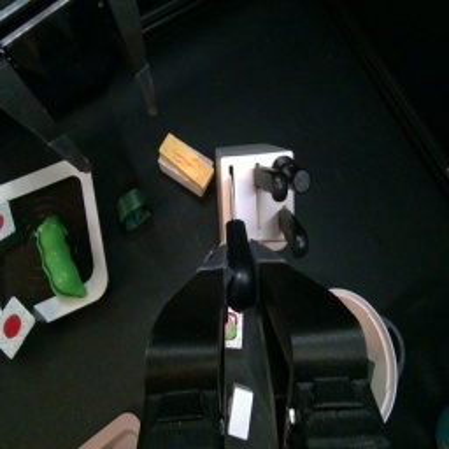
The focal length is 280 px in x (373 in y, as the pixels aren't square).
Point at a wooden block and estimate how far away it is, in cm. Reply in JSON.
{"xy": [188, 163], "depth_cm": 36.9}
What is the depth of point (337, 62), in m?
0.46
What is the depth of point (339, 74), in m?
0.46
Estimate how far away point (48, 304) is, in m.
0.32
